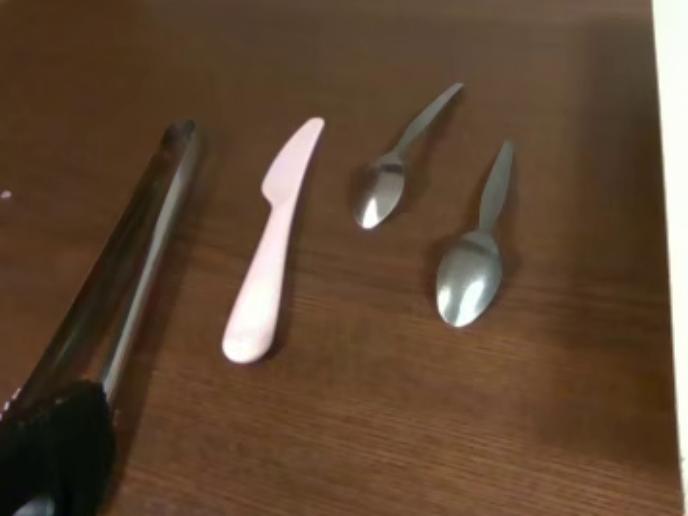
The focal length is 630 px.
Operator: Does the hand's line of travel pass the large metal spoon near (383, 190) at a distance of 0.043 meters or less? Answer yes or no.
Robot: No.
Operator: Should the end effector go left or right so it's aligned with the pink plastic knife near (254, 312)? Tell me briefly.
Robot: Left, I think.
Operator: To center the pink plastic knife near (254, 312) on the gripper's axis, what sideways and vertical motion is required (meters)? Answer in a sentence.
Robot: Shift 0.070 meters left and 0.098 meters down.
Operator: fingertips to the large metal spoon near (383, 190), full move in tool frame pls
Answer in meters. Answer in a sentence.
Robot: The gripper should go 0.015 meters left, 0.070 meters down and 0.220 meters forward.
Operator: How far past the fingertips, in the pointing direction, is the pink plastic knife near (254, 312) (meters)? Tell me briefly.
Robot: Looks like 0.155 meters.
